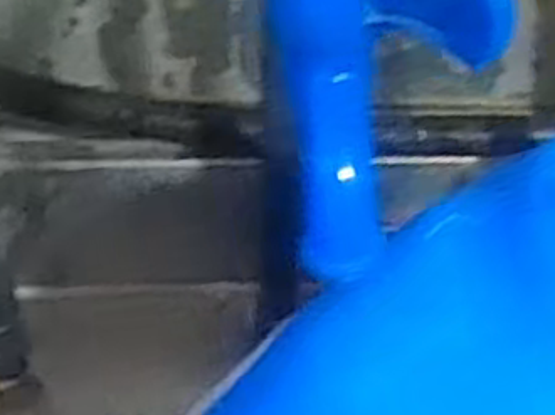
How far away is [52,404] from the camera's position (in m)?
0.708

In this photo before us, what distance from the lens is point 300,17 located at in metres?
0.278

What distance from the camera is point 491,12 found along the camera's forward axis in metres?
0.239

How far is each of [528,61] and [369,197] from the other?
526 mm

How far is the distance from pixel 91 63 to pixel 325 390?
48.4 cm

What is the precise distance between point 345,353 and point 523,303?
0.180 ft

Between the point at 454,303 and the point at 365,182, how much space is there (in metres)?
0.057

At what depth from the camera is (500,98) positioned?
2.640 ft

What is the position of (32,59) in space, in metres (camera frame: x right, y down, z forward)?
(-0.157, -0.096, 0.785)

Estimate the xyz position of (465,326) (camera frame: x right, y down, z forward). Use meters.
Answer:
(0.051, 0.033, 0.323)

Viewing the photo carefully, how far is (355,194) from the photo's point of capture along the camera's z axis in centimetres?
28.6

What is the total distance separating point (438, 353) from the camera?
325mm

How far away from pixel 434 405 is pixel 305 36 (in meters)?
0.109

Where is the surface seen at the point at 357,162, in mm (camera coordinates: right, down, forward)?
(19, -11, 287)

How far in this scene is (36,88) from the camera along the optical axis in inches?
25.73

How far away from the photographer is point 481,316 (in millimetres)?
323

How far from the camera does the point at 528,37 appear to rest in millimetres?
779
